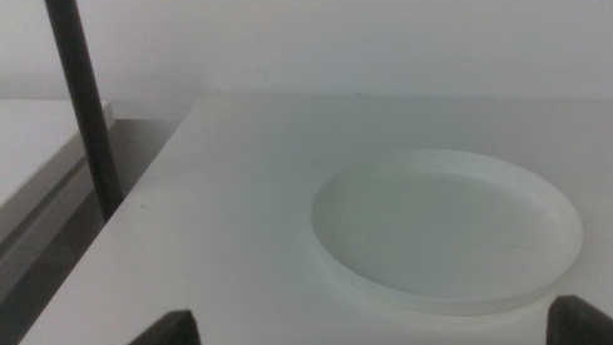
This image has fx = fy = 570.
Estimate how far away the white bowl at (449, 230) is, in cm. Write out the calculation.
True size ~ 18.0 cm
Edges: (315, 232), (582, 232)
Apparent size = 582 - 315 = 267 px
Depth = focal length * true size / apparent size = 570 * 18.0 / 267 = 38.4 cm
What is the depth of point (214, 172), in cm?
48.3
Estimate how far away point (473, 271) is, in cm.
36.5
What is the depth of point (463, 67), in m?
0.601
